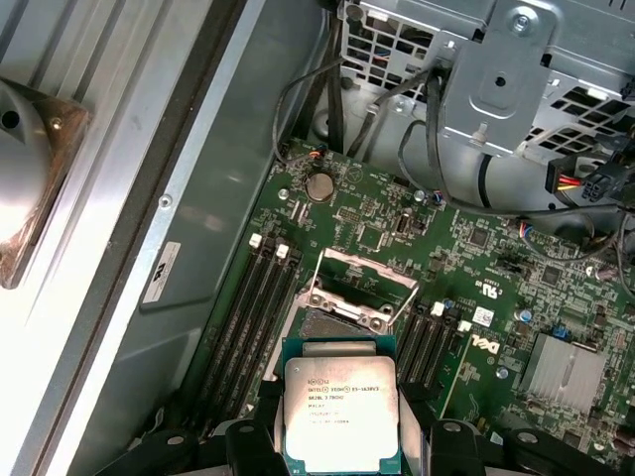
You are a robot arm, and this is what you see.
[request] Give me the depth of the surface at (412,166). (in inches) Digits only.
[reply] 12.1
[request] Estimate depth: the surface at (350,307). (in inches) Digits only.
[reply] 10.8
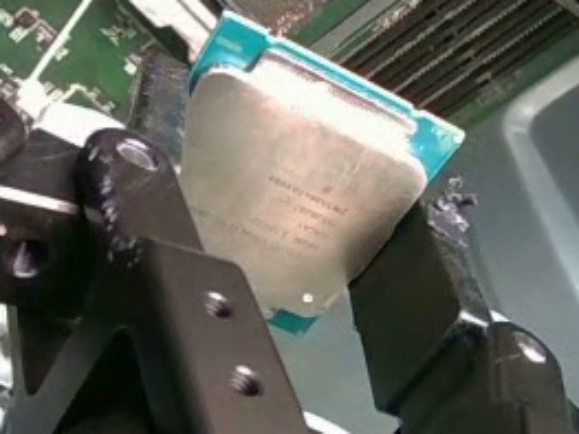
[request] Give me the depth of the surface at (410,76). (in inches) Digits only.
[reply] 11.2
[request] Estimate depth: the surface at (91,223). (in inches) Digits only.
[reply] 4.1
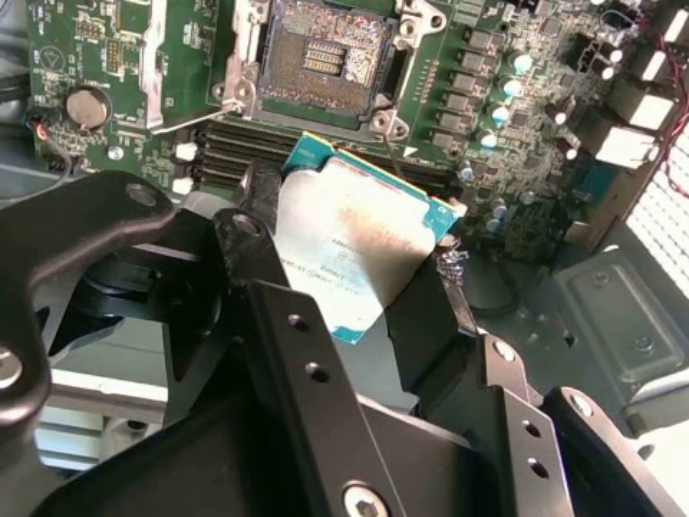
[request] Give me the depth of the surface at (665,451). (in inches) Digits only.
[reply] 8.7
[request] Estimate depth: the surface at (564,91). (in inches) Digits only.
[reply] 11.5
